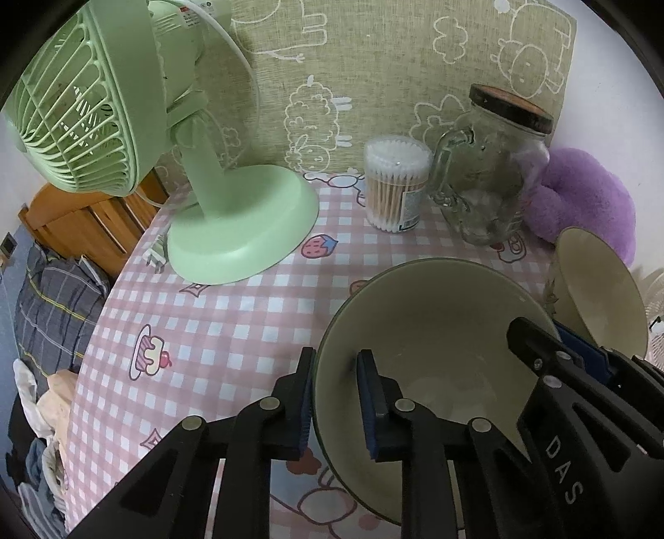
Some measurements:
From the viewpoint of this photo, the surface at 294,146 is 27cm away.
A string stretched from the surface at 512,117 to the surface at 348,79 would measure 17cm.
The scene depth at the surface at 363,207 is 25cm.
The distance from the surface at 363,207 to the surface at 192,220 is 18cm.
The distance of the surface at 453,368 from the surface at 294,146 is about 28cm.
The distance between the lens and the surface at 512,117 is 11cm.
